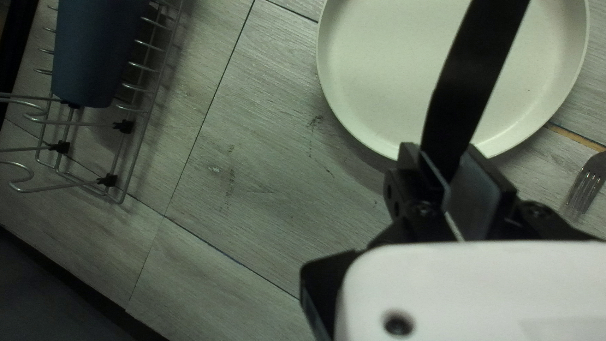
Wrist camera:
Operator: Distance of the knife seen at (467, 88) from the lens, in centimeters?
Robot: 12.9 centimeters
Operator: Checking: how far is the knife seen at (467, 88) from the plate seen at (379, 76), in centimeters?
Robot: 26.3 centimeters
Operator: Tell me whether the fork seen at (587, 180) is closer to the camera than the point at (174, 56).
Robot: yes
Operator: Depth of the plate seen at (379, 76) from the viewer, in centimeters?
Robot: 38.0 centimeters
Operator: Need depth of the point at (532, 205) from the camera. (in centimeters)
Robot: 11.9 centimeters
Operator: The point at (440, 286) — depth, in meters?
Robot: 0.071 meters
